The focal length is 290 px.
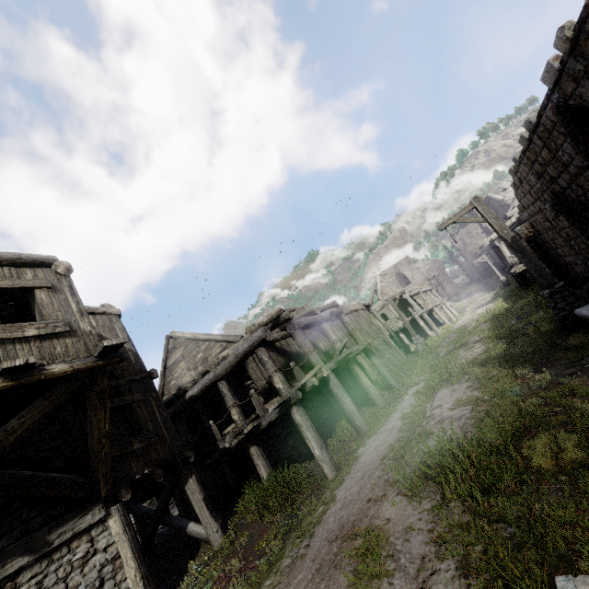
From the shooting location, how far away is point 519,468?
14.2 ft

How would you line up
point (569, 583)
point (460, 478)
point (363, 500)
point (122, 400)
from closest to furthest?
point (569, 583), point (460, 478), point (363, 500), point (122, 400)

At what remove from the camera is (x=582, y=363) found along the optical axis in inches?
249

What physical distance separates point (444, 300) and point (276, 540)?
3549cm

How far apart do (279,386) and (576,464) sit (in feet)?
22.6

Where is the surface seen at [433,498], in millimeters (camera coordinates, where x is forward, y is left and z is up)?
(4645, -2184, -3215)

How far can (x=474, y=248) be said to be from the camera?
65062 millimetres

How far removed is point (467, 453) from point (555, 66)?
7.74m

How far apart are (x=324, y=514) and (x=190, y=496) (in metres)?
4.66

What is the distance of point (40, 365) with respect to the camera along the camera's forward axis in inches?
225

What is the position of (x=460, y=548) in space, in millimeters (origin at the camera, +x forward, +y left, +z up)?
(3580, -2019, -3082)

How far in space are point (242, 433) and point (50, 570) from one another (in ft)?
16.3

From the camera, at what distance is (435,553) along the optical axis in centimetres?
369

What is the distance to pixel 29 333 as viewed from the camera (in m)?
5.93

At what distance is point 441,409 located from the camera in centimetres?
780

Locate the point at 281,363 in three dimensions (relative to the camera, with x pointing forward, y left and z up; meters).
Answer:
(13.28, 0.60, -3.13)

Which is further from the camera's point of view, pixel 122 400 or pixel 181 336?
pixel 181 336

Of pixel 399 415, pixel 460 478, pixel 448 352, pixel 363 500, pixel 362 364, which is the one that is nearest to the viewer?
pixel 460 478

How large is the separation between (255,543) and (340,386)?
5.21 metres

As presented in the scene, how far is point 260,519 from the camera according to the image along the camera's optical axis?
28.0 feet

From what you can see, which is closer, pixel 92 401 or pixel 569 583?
pixel 569 583

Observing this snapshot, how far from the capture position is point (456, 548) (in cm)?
360
